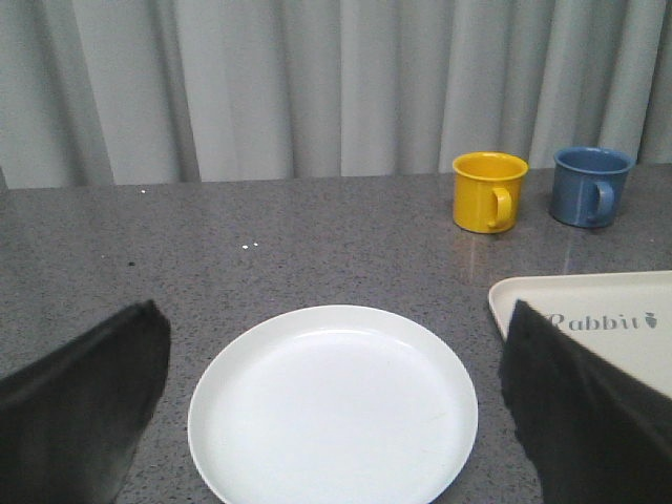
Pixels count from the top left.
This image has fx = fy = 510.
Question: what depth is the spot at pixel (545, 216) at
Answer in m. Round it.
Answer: 0.60 metres

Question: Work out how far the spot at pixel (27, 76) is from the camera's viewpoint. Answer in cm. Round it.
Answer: 66 centimetres

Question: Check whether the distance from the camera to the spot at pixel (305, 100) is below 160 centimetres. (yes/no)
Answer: Yes

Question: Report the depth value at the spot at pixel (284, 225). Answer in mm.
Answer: 605 millimetres

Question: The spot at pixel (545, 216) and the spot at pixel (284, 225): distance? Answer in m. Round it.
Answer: 0.30 metres

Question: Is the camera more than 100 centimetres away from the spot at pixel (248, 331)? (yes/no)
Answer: No

